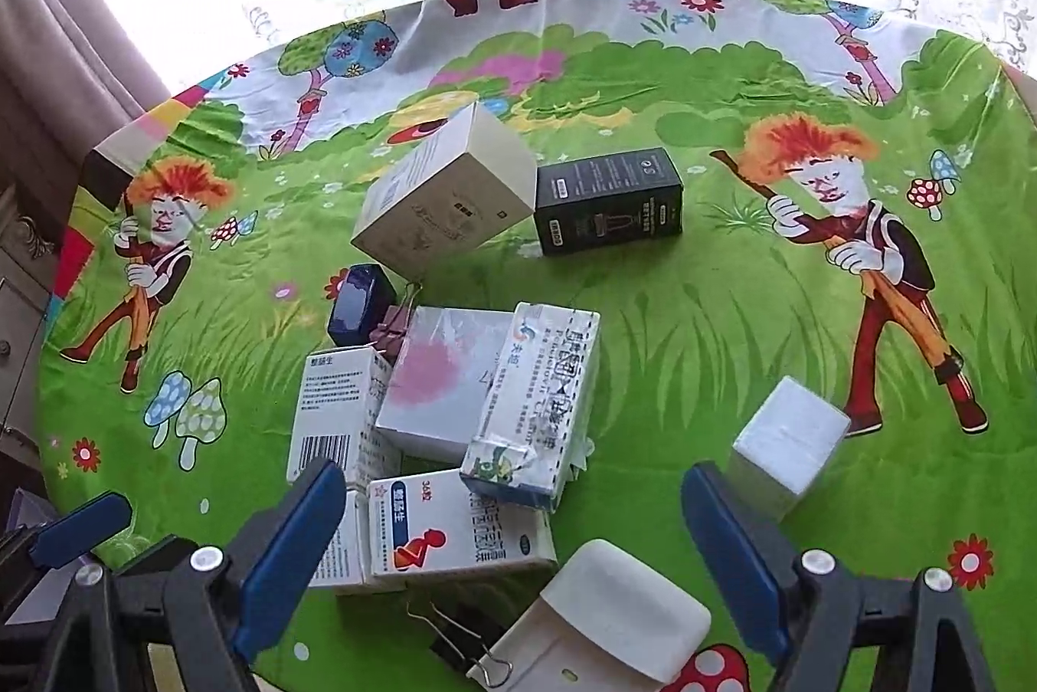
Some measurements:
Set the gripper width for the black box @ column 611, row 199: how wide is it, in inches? roughly 2.0 inches
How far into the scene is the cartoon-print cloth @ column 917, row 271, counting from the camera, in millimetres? roughly 211 millimetres
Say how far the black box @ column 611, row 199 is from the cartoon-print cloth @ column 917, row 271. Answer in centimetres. roughly 20.4 centimetres
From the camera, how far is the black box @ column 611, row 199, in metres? roughly 0.238 metres
